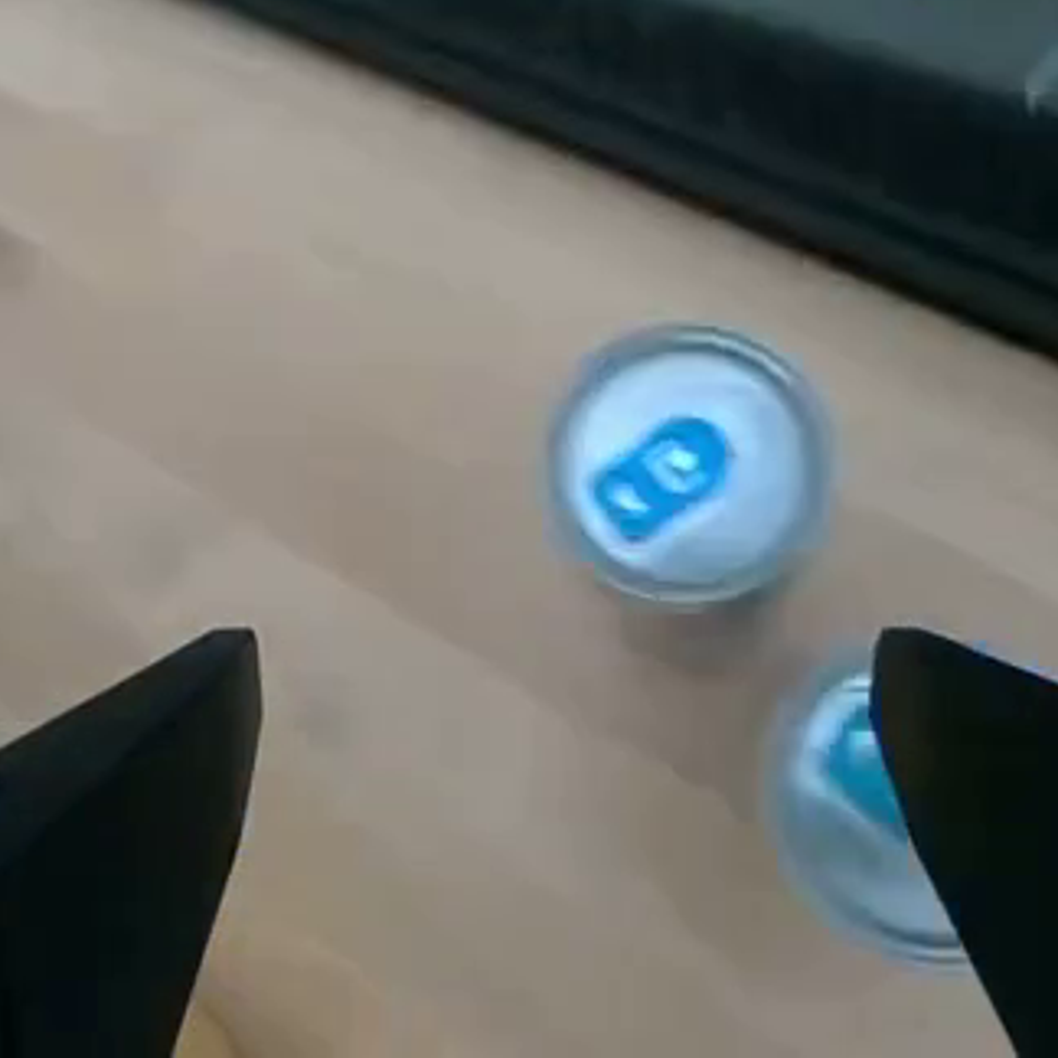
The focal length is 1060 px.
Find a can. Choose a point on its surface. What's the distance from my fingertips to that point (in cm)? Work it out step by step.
Where the fingertips would meet: pixel (568, 656), depth ≈ 10.9 cm
Can: pixel (693, 435), depth ≈ 18.7 cm
Ahead = object depth - fingertip depth = 18.7 - 10.9 = 7.8 cm
Right of the fingertips ≈ 3.0 cm
Down from the fingertips ≈ -2.6 cm
Straight-line distance = √(ahead² + right² + down²) = √(7.8² + 3.0² + (-2.6)²) = 8.8 cm
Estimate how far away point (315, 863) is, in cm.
31.3
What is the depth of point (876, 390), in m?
0.312
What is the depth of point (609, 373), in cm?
19.6
